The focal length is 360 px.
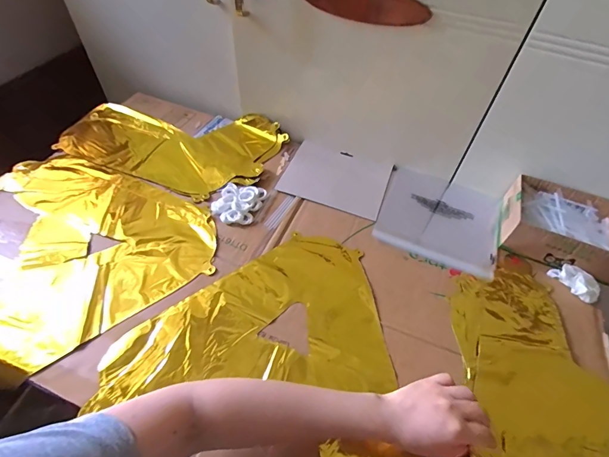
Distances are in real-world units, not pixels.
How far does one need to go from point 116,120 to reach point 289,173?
40.9 cm

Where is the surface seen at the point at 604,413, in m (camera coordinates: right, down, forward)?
(0.360, 0.222, 0.427)

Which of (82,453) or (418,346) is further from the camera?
(418,346)

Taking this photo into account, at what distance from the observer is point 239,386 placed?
0.370 metres

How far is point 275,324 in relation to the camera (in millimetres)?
501

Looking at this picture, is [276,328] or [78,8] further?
[78,8]

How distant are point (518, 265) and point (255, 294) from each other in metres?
0.431

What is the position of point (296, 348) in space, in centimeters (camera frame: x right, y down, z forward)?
(-1.1, 16.2, 48.0)

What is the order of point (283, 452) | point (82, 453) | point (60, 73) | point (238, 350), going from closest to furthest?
point (82, 453)
point (283, 452)
point (238, 350)
point (60, 73)

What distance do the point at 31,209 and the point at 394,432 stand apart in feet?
2.153

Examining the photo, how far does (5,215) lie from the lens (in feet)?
2.003

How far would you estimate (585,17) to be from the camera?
1.791 feet

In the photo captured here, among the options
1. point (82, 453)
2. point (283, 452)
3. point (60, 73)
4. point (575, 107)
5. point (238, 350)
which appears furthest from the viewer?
point (60, 73)

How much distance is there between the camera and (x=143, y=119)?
0.784m

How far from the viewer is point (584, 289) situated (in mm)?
548

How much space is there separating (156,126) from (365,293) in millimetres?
568

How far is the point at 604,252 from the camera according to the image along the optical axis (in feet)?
1.756

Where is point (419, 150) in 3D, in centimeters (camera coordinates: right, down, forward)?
(22.1, -15.1, 68.5)

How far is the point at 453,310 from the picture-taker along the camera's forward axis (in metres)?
0.526

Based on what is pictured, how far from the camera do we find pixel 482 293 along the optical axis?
21.52 inches

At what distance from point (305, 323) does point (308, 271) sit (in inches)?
3.37

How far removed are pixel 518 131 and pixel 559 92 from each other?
0.262ft

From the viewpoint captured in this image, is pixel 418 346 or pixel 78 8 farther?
pixel 78 8
